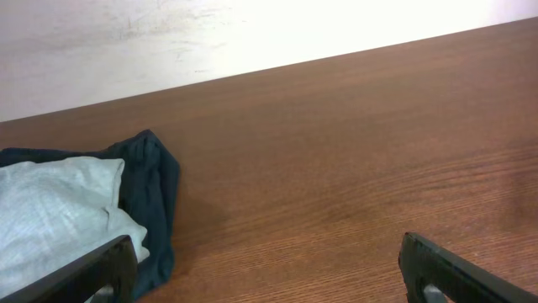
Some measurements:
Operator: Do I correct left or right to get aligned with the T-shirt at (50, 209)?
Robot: left
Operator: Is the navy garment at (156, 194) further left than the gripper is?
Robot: yes
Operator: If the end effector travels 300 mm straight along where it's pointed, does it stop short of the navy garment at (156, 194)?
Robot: no
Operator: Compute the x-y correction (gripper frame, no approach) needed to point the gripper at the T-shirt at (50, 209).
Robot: 174 mm left and 64 mm down
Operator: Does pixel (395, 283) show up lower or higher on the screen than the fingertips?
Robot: lower
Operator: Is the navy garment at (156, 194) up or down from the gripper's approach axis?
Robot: down
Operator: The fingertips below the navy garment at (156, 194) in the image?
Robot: yes
